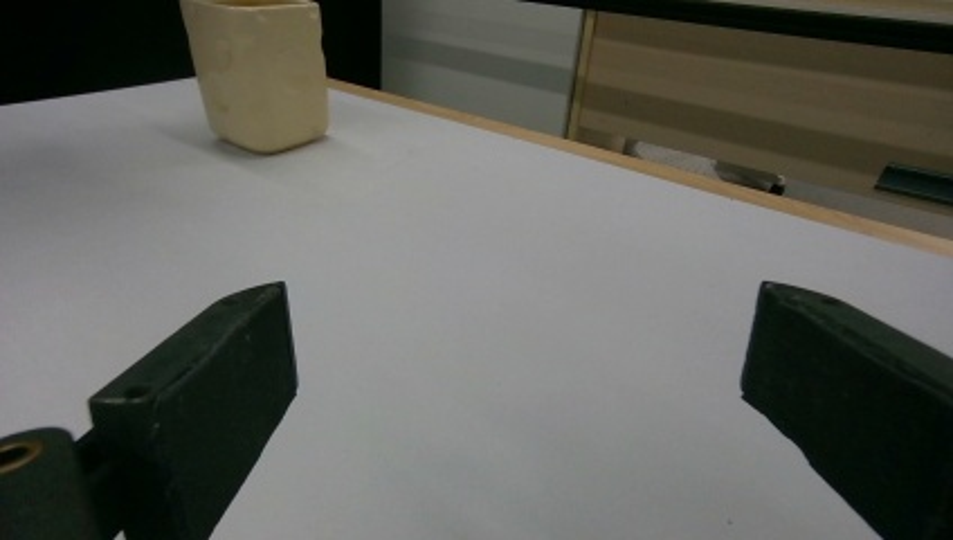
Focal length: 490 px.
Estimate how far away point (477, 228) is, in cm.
32.0
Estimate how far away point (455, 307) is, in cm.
24.9
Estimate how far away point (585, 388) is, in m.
0.21
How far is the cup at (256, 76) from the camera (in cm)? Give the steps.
True size ≈ 10.0 cm
Edge pixels: (196, 76), (327, 76)
Apparent size = 327 − 196 = 131 px
Depth = focal length × true size ÷ apparent size = 490 × 10.0 ÷ 131 = 37.4 cm
